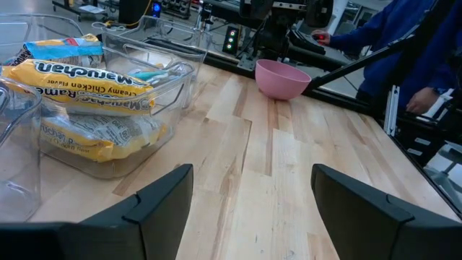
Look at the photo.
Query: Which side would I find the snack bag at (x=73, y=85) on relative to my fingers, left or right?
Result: Left.
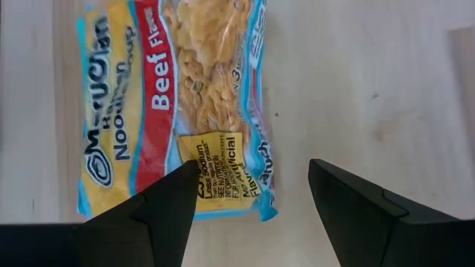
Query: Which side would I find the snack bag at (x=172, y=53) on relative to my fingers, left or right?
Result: Left.
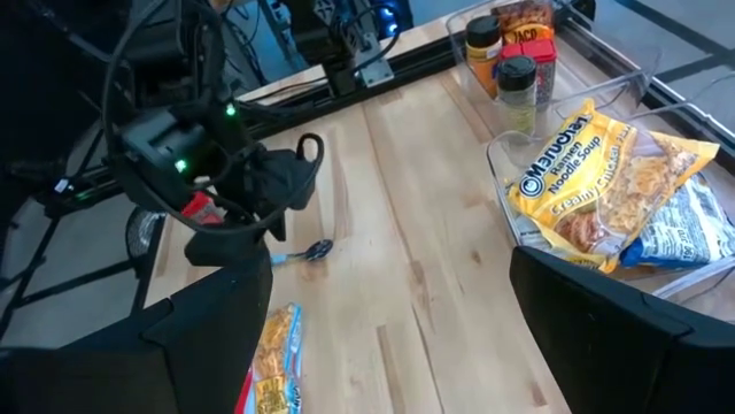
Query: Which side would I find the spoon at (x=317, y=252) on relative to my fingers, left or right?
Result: Left.
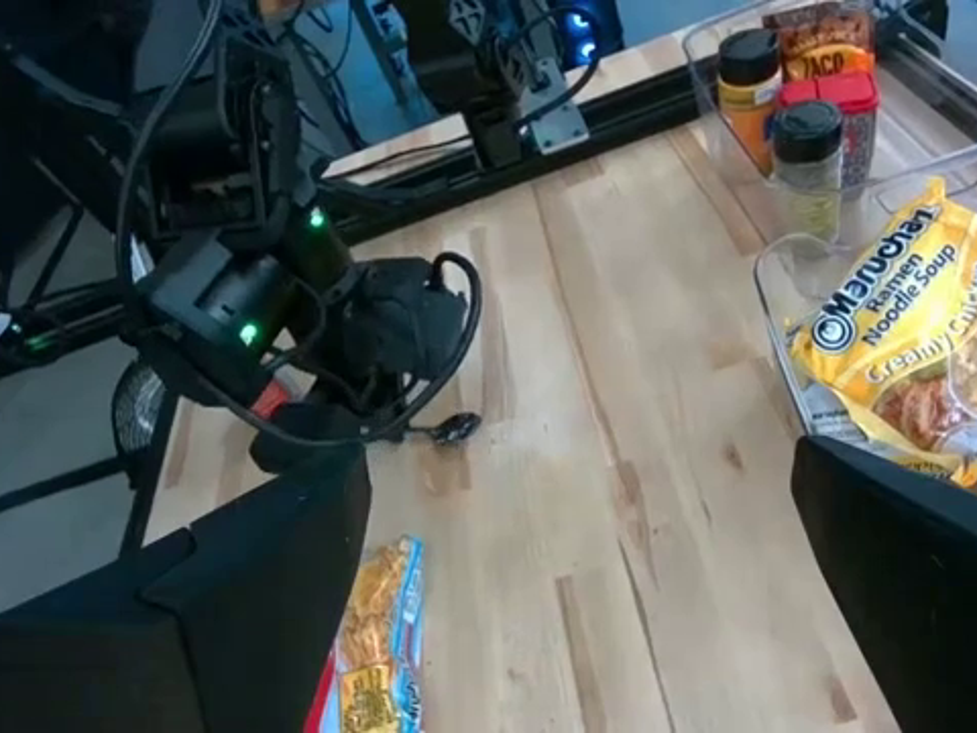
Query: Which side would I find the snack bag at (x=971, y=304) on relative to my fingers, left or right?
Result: Right.
